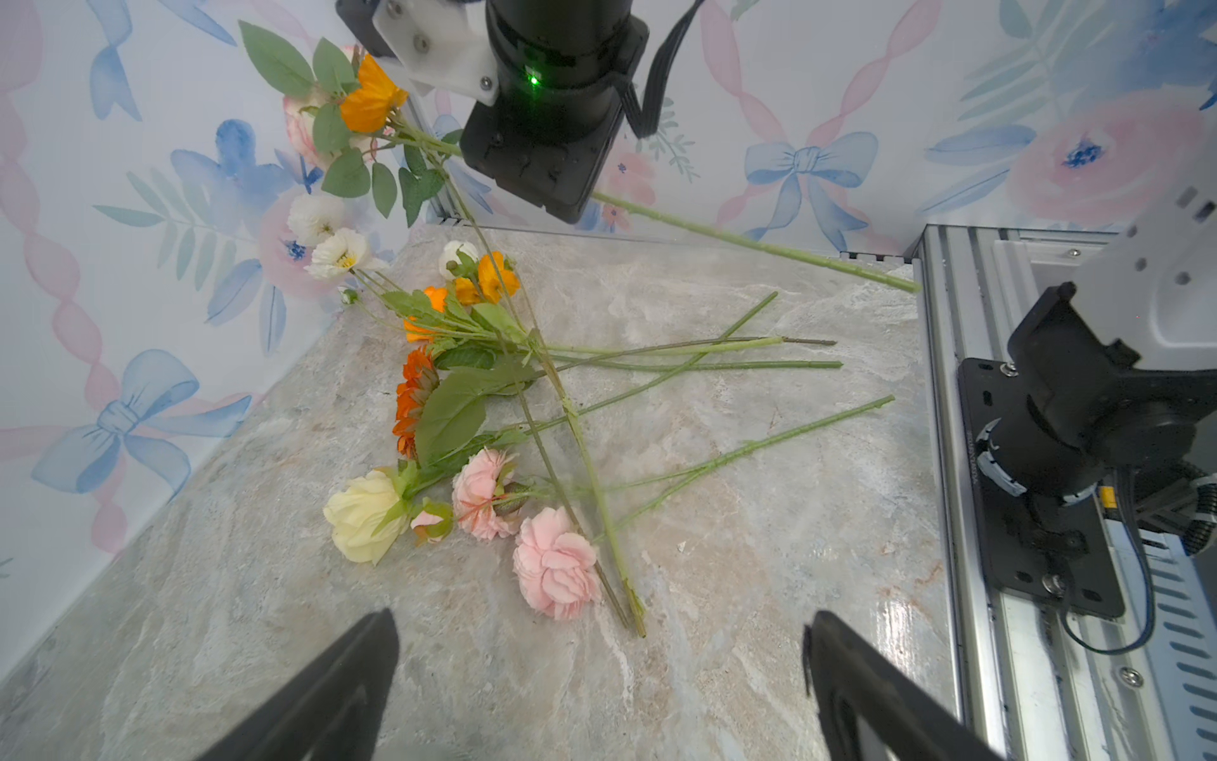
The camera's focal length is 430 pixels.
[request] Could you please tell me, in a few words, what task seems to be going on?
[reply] Sorting or arranging flower stems
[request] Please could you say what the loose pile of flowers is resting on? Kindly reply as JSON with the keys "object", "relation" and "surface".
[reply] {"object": "loose pile of flowers", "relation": "on", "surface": "marbled grey-beige tabletop"}
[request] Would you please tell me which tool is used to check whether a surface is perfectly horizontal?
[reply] A spirit level
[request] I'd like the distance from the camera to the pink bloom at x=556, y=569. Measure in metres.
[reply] 0.301 meters
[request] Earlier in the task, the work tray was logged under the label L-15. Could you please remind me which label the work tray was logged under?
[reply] The work tray was logged under the label L-15.
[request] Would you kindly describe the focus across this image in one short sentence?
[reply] The middle of the scene is fairly clear, while the dark gripper fingers at the bottom edge are blurry.
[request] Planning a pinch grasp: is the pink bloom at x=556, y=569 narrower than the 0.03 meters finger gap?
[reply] no
